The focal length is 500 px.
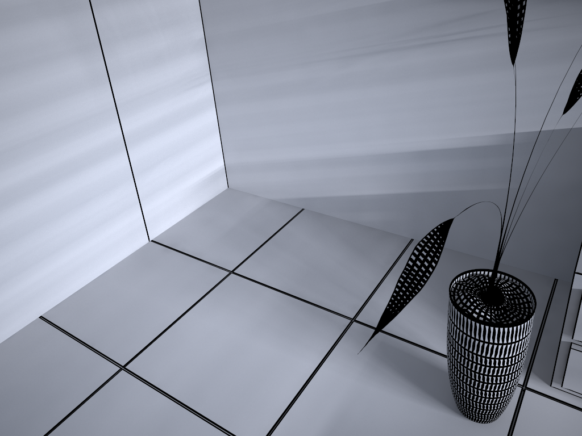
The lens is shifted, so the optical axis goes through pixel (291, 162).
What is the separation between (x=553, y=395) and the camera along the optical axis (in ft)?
5.07

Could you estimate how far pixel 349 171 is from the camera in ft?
7.80

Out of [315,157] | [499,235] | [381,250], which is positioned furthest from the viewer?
[315,157]

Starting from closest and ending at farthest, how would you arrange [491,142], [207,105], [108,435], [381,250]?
[108,435] → [491,142] → [381,250] → [207,105]

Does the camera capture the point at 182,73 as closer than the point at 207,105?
Yes

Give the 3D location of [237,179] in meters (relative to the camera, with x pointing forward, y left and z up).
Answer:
(2.85, 0.31, -0.10)

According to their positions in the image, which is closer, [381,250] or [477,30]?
[477,30]

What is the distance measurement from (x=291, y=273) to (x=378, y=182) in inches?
22.7

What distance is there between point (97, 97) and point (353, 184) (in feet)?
3.96

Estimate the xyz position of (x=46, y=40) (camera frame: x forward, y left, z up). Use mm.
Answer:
(1869, 911, 457)

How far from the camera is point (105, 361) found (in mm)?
1811

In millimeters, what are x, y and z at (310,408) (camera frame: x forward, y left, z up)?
(1573, -62, -774)

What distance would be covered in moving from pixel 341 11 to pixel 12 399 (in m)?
1.87

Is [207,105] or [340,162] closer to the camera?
[340,162]

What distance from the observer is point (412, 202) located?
7.38 ft

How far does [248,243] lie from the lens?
241 centimetres

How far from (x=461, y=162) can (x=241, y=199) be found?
1.25 meters

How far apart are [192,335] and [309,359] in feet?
1.51

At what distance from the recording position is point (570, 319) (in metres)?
1.44

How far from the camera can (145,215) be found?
244 centimetres

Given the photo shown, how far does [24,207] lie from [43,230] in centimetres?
13

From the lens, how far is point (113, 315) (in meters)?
2.03

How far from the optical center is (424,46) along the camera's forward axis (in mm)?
1925
